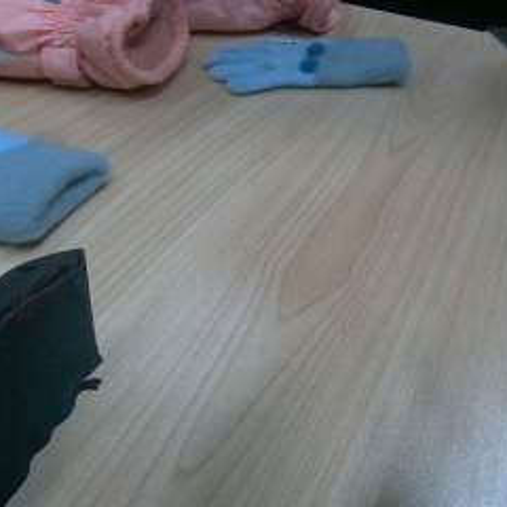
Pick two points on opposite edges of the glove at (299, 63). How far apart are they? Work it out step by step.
True span ≈ 12.6 cm
Opposite edges: (210, 69), (406, 56)
Span in pixels = sqrt((406 - 210)^2 + (69 - 56)^2) = 196 px
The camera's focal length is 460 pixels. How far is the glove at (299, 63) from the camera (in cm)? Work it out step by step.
Depth = focal length * true span / span in pixels = 460 * 12.6 / 196 = 29.6 cm
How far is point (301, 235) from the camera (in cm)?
18.9
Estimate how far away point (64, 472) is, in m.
0.12
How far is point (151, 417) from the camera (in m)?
0.13
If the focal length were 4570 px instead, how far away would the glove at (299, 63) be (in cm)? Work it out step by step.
Depth = focal length * true span / span in pixels = 4570 * 12.6 / 196 = 293.8 cm
